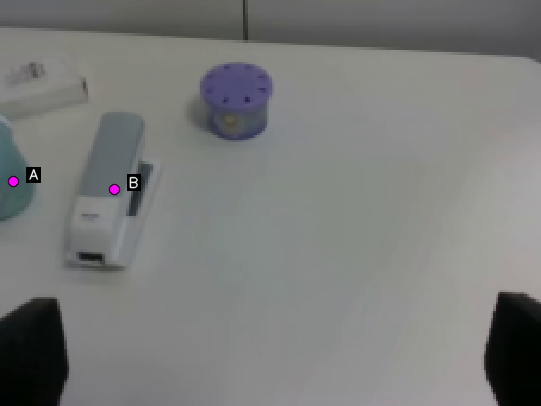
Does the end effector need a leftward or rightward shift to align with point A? left
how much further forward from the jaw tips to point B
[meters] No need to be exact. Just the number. 0.29
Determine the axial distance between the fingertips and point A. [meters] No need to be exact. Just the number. 0.34
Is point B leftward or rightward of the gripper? left
